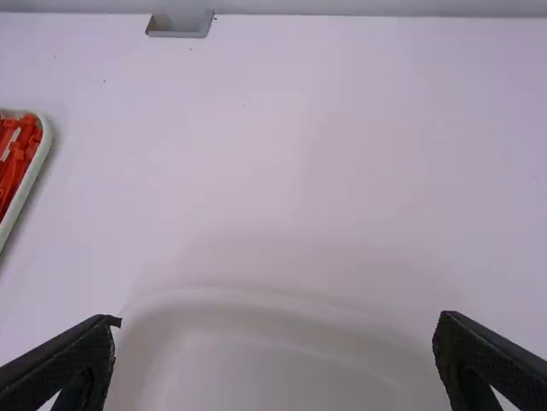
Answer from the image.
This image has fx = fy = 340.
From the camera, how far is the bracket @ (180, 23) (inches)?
13.5
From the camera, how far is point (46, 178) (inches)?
10.9
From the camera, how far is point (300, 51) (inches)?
11.7
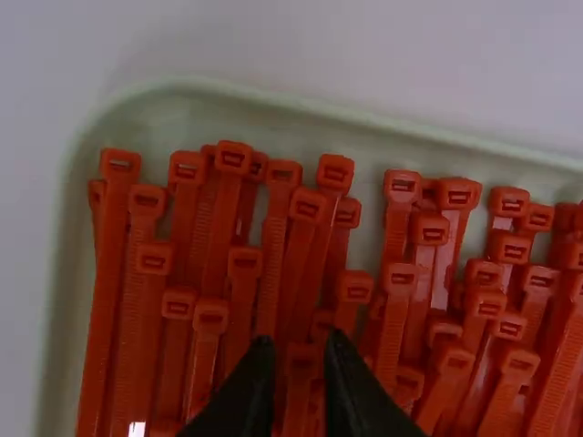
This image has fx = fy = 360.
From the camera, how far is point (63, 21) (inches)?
3.9
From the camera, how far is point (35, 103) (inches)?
4.0
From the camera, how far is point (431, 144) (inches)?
4.0
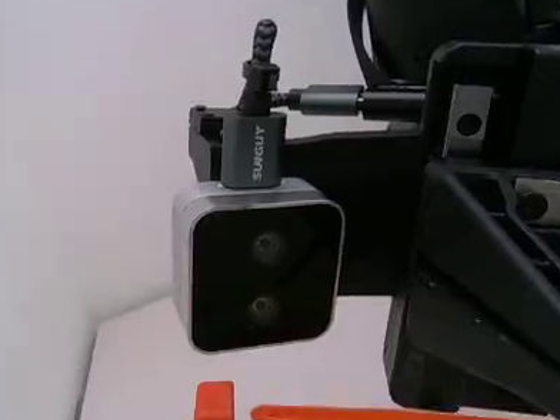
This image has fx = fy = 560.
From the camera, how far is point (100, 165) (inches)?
34.8
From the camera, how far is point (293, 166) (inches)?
5.8
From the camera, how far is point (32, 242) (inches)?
31.8
